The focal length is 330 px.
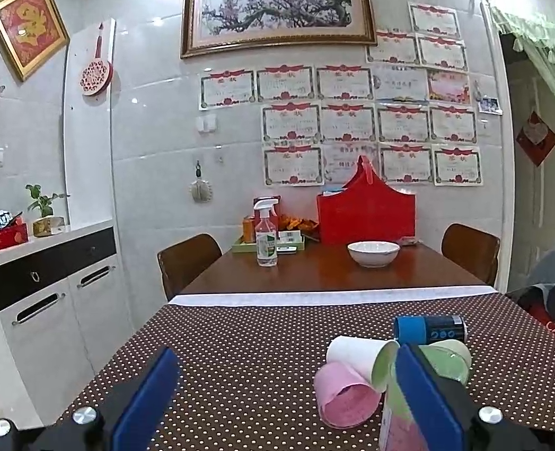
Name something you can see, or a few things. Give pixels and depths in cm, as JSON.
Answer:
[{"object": "pink cup", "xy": [346, 398], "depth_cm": 31.9}]

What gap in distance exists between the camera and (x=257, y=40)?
1432mm

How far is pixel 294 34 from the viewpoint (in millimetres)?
1414

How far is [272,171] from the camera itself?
1.533 metres

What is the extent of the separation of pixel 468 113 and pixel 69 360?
222.0 centimetres

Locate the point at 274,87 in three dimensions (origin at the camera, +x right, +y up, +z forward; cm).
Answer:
(-1.5, 66.8, 147.4)

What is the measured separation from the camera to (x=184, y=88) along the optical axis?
4.958 feet

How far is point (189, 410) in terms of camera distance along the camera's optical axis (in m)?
0.361

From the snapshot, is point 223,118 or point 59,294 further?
point 223,118

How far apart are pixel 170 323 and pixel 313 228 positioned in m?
0.892

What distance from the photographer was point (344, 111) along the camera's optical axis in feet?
4.797

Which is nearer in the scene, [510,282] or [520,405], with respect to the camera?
[520,405]

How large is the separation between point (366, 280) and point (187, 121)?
3.873 ft

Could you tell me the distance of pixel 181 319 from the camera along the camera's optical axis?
0.656m

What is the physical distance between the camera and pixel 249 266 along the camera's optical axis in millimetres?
1064

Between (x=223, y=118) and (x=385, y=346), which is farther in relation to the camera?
(x=223, y=118)

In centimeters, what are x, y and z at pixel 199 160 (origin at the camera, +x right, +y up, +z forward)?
(-38.1, 32.3, 155.7)

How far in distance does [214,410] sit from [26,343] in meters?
1.023
